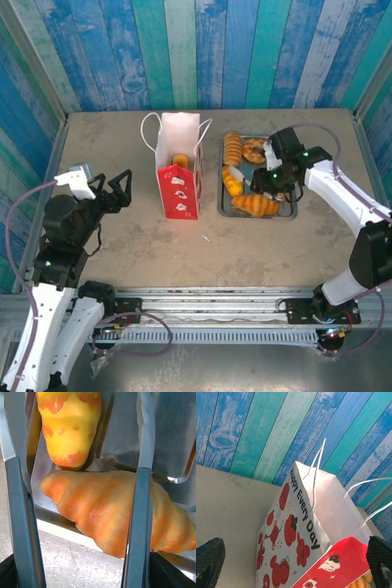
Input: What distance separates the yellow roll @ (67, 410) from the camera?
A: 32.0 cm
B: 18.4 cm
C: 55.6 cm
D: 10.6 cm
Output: B
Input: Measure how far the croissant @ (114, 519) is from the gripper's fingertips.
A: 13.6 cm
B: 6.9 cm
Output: B
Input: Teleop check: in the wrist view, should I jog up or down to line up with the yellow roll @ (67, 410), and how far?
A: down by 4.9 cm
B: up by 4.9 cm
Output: B
